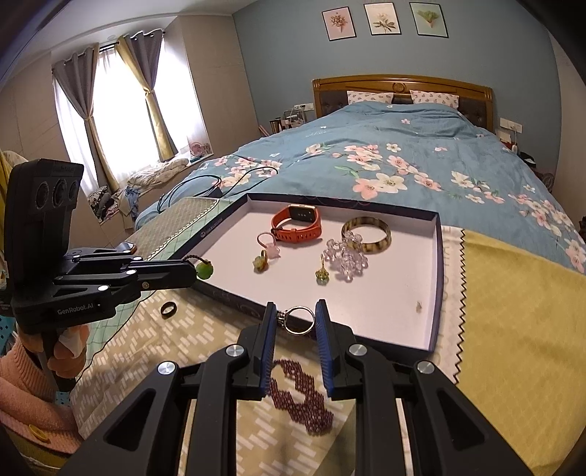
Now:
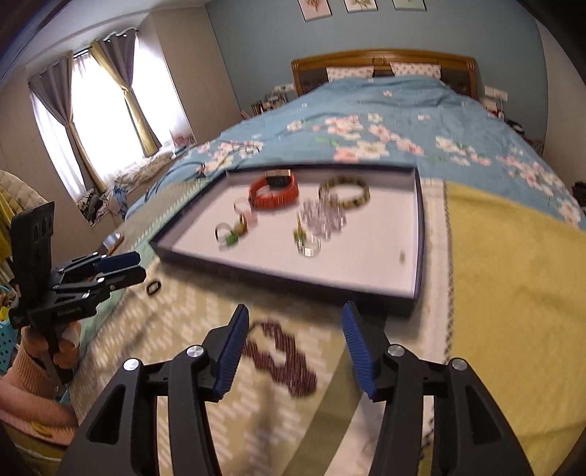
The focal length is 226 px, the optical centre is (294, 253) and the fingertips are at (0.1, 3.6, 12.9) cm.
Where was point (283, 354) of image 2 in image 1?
[302, 393]
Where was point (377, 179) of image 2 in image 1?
[399, 223]
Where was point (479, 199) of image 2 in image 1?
[493, 247]
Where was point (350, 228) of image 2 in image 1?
[371, 271]
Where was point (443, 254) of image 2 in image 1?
[457, 303]
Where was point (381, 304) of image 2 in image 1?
[396, 353]
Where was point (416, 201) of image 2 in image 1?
[435, 249]
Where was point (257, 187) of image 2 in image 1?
[280, 218]
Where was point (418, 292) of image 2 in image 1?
[431, 344]
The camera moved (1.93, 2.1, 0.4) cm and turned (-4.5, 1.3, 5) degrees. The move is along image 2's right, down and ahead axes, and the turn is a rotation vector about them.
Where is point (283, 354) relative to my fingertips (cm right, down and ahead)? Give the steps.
Same point in image 1: (302, 393)
Lens distortion: too large to triangulate
Depth by eye ≈ 15.0 cm
Right of the camera ≈ -0.8 cm
Down from the camera ≈ 7.2 cm
From the fingertips = (right, down, depth) − fingertips = (-0.8, 7.2, 15.0) − (0.1, 3.6, 12.9) = (-0.9, 3.6, 2.1) cm
Between the fingers? no
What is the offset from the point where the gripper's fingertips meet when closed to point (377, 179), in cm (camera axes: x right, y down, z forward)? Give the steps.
Same point in image 1: (399, 223)
Lens distortion: too large to triangulate
Depth by eye ≈ 26.0 cm
Right of the camera ≈ 10.5 cm
Down from the camera ≈ -9.3 cm
From the fingertips = (right, down, depth) − fingertips = (10.5, -9.3, 26.0) − (0.1, 3.6, 12.9) = (10.4, -12.9, 13.1) cm
Between the fingers? no
